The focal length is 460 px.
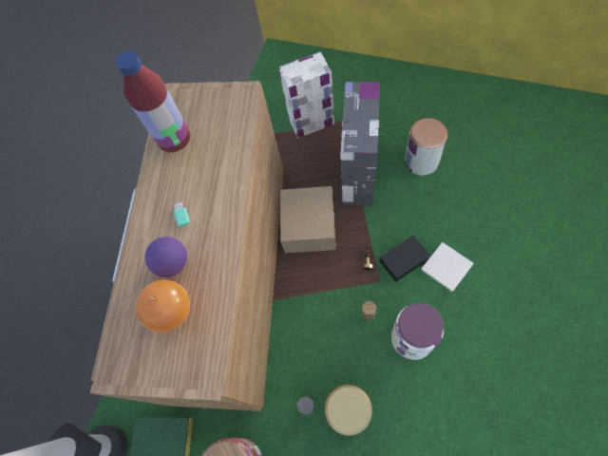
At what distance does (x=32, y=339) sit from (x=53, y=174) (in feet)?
2.345

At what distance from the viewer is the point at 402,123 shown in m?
1.061

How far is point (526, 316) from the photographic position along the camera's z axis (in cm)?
85.7

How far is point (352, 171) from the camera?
0.859 meters

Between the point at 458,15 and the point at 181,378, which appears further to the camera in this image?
the point at 458,15

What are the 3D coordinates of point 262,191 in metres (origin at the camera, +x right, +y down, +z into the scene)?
(-0.073, -0.064, 0.808)

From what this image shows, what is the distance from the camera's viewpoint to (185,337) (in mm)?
617

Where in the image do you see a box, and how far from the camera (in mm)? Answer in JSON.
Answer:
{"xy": [404, 258], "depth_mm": 901}

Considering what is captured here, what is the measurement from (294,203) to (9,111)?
1915mm

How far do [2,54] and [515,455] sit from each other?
2.751 meters

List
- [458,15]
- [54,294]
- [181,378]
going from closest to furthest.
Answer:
[181,378], [458,15], [54,294]

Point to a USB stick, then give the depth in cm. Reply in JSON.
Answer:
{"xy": [180, 215], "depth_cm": 68.5}

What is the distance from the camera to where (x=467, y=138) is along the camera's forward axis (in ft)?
3.372

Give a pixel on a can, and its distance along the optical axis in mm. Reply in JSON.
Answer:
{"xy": [425, 146], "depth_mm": 904}

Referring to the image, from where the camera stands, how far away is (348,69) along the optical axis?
44.96 inches

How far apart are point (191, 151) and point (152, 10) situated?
1.983 metres

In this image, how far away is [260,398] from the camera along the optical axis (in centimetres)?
81.4

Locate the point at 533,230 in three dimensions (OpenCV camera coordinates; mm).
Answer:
(462, 5, 925)

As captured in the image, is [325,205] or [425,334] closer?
[425,334]

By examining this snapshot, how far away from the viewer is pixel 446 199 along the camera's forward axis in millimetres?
971
